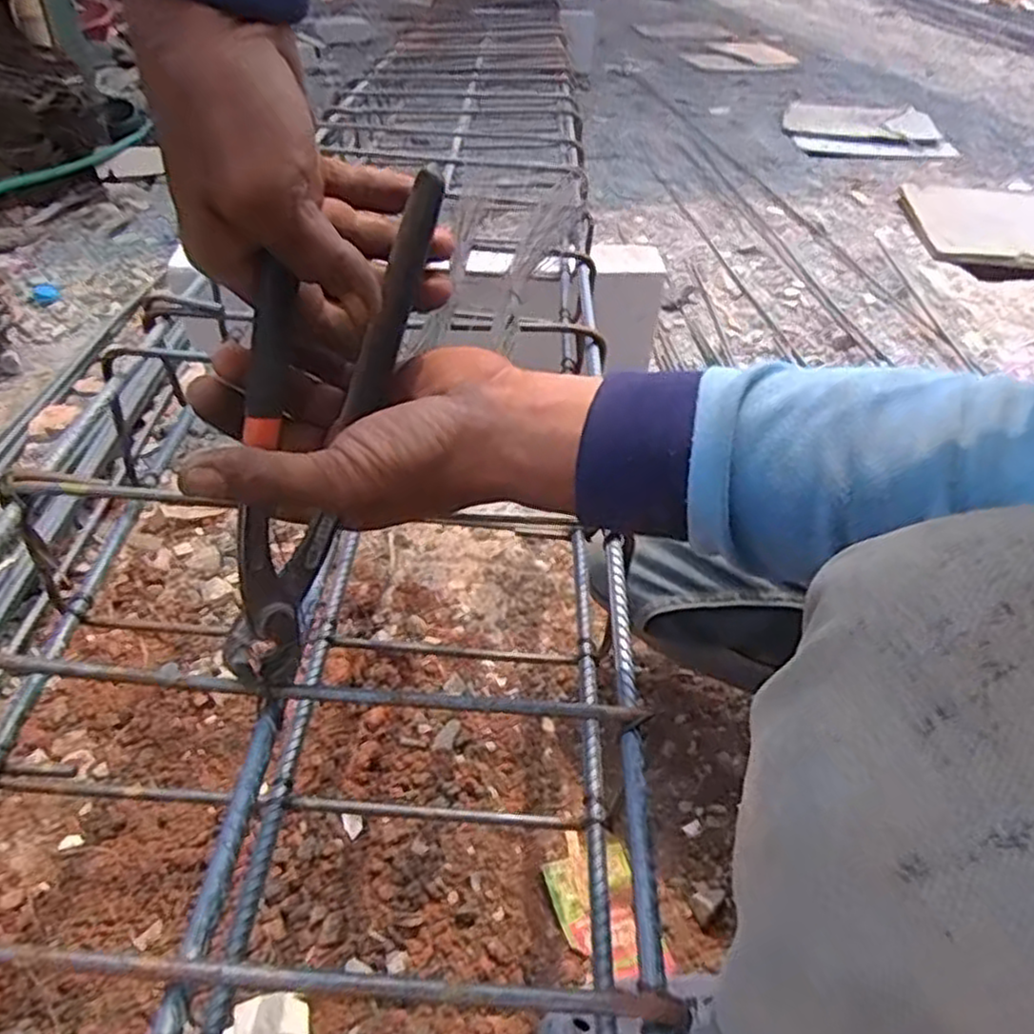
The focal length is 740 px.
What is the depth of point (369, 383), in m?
0.298
